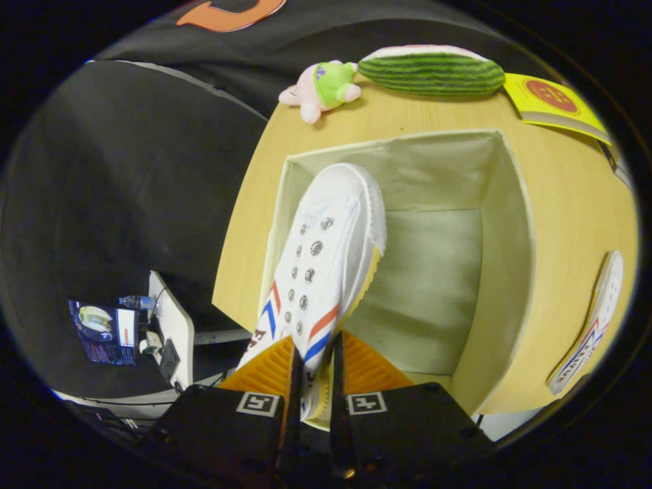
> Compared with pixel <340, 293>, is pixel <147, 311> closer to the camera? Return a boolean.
false
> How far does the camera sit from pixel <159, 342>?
approximately 0.692 m
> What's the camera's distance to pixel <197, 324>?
approximately 1.024 m
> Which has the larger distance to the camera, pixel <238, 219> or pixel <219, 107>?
pixel <219, 107>
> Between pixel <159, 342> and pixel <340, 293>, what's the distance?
approximately 1.060 m
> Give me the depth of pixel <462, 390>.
approximately 0.150 m
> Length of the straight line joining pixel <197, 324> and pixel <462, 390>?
approximately 1.278 m
